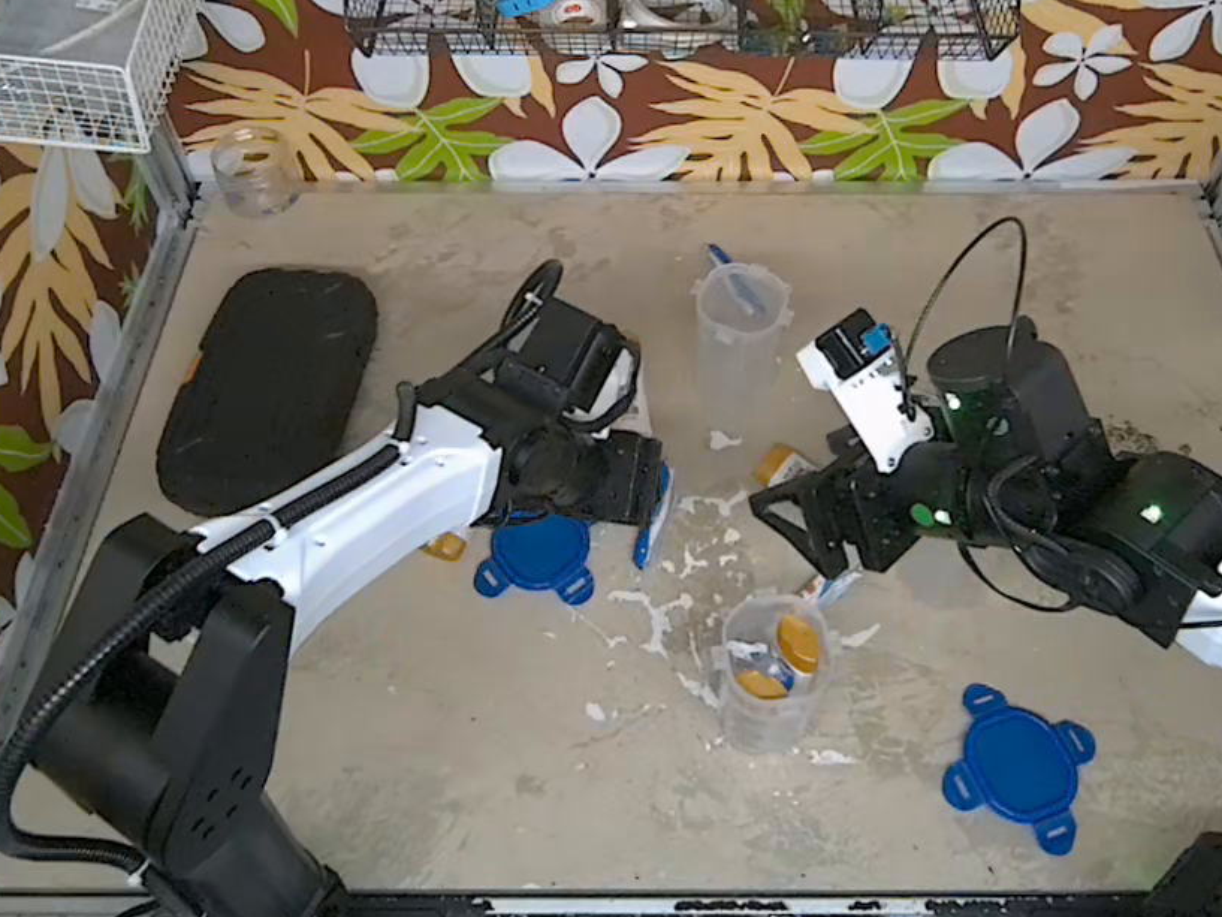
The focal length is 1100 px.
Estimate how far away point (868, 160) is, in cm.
125.5
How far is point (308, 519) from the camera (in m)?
0.521
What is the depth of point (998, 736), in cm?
85.4
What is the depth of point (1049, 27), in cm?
111.6
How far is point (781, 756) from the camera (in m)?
0.851
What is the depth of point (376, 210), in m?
1.225
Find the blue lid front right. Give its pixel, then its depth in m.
(1022, 765), 0.840 m
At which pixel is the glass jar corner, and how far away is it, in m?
(259, 169), 1.247 m
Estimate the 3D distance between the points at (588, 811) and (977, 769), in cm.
29.7
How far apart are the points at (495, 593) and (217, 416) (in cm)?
29.4
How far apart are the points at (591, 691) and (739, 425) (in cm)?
28.3
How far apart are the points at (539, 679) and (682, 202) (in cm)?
55.5
